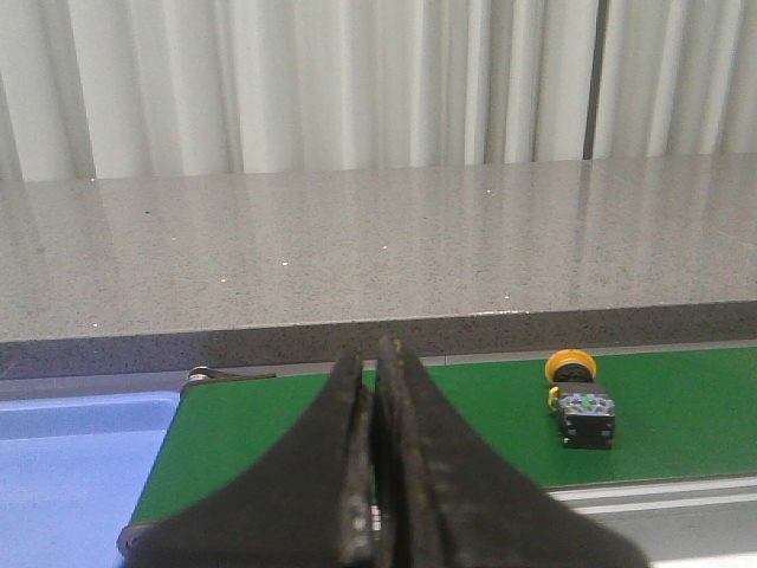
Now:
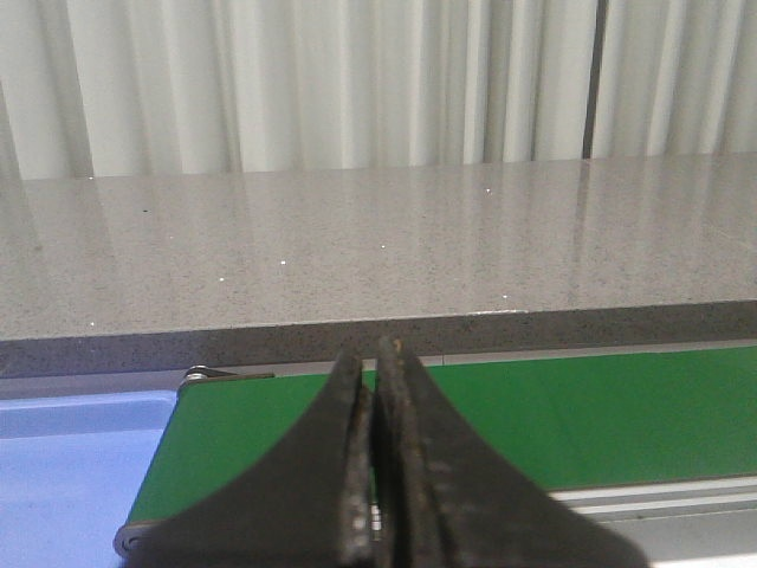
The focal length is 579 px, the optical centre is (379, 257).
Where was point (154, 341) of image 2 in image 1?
[156, 342]
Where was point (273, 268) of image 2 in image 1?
[275, 269]
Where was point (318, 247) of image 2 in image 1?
[320, 248]
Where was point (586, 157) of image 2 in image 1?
[586, 158]
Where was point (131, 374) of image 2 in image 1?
[134, 375]
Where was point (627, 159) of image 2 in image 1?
[628, 159]
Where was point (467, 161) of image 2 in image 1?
[468, 162]
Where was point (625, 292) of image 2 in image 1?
[626, 293]
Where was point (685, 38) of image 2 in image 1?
[686, 38]
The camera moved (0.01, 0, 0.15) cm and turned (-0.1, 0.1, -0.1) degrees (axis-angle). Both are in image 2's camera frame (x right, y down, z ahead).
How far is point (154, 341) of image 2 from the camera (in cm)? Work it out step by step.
Match in image 1: (156, 342)
Lens distortion: small
Corrected for the turn = (156, 342) rotated by (0.1, -0.1, 0.1) degrees = (155, 341)
Shift in x = 155 − 154 = 1 px, too small to triangulate
Depth ≈ 53.6 cm
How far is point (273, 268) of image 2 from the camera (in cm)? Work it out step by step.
Match in image 1: (275, 269)
Lens distortion: small
Corrected for the turn = (275, 269) rotated by (0.1, -0.1, 0.1) degrees = (274, 268)
Shift in x = 274 − 273 = 1 px, too small to triangulate
Depth ≈ 67.1 cm
